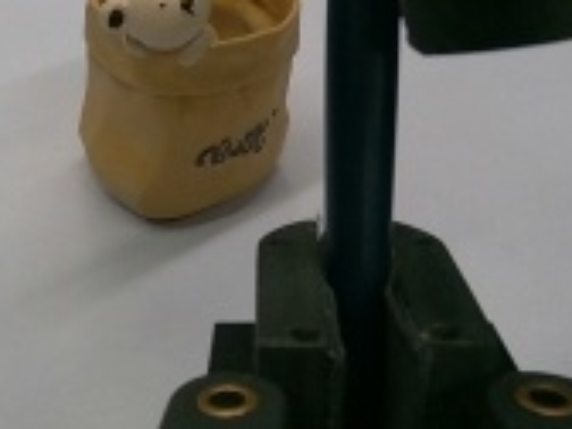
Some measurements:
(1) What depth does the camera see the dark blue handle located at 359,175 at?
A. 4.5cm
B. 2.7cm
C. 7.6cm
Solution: C
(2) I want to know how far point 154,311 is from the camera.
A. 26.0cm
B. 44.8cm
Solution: A
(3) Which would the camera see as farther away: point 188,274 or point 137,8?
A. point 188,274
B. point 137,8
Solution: A
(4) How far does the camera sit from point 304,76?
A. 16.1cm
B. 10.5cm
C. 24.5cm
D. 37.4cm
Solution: D
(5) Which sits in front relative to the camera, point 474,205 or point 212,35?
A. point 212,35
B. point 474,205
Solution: A
